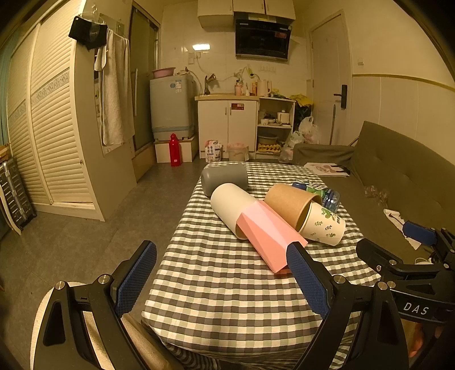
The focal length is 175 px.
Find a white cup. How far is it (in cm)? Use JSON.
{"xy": [228, 203], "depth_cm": 29.7}
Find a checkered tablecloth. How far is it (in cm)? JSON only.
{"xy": [228, 284], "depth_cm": 22.3}
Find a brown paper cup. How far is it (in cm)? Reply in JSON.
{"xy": [287, 202], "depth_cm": 28.9}
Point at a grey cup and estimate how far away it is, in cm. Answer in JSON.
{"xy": [224, 177], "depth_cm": 40.5}
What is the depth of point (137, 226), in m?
1.101
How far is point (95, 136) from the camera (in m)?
0.946
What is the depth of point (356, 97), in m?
1.049
